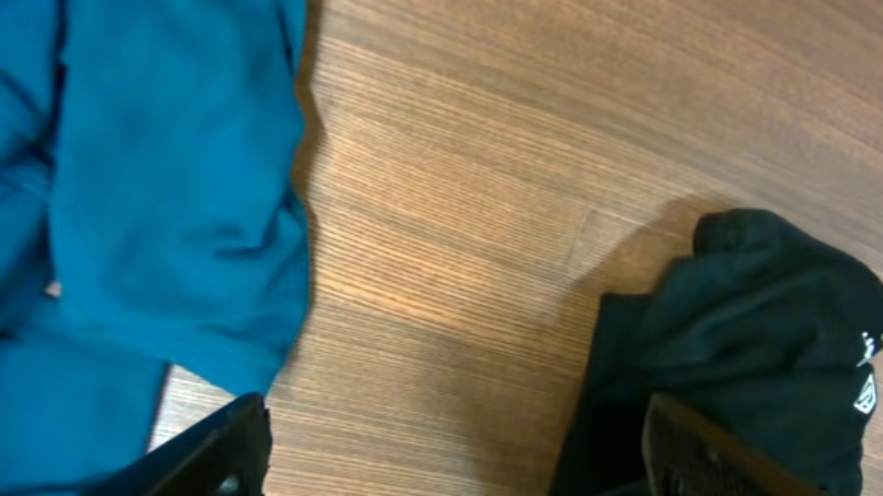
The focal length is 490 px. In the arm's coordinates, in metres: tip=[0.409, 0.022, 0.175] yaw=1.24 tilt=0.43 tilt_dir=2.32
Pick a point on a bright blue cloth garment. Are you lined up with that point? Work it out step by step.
Bright blue cloth garment: at (140, 122)
Where the gripper would land: (389, 276)
Gap right in the picture ≈ -0.108 m
Gap up in the picture ≈ 0.075 m
Picture right, in the arm's axes = (cos(yaw), sin(yaw)) = (cos(1.24), sin(1.24)) = (0.325, 0.946)
Picture up, in the arm's axes = (-sin(yaw), cos(yaw)) = (-0.946, 0.325)
Move = gap right × picture right + gap up × picture up = -0.108 × (0.325, 0.946) + 0.075 × (-0.946, 0.325) = (-0.106, -0.078) m
New position = tip + move = (0.409, 0.022) + (-0.106, -0.078) = (0.303, -0.056) m
Length of the move = √((-0.106)² + (-0.078)²) = 0.132 m
Lined up (within 0.02 m)? 0.132 ≥ 0.02, so no
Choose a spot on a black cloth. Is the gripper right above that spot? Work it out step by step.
Black cloth: at (752, 334)
Where the gripper would land: (389, 276)
Gap right in the picture ≈ 0.202 m
Gap up in the picture ≈ -0.030 m
Picture right, in the arm's axes = (cos(yaw), sin(yaw)) = (cos(1.24), sin(1.24)) = (0.325, 0.946)
Picture up, in the arm's axes = (-sin(yaw), cos(yaw)) = (-0.946, 0.325)
Move = gap right × picture right + gap up × picture up = 0.202 × (0.325, 0.946) + (-0.030) × (-0.946, 0.325) = (0.094, 0.181) m
New position = tip + move = (0.409, 0.022) + (0.094, 0.181) = (0.503, 0.203) m
Length of the move = √(0.094² + 0.181²) = 0.204 m
Lined up (within 0.02 m)? 0.204 ≥ 0.02, so no
